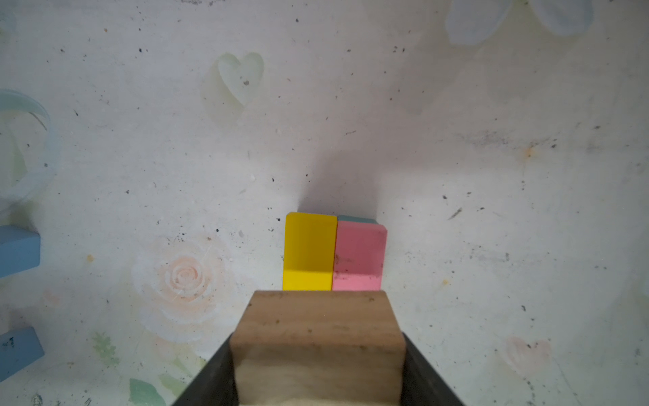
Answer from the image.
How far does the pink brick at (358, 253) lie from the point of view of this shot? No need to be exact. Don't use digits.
thirteen centimetres

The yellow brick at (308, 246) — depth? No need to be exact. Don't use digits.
thirteen centimetres

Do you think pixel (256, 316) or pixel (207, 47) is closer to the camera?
pixel (256, 316)

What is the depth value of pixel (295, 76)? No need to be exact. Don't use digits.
sixteen centimetres

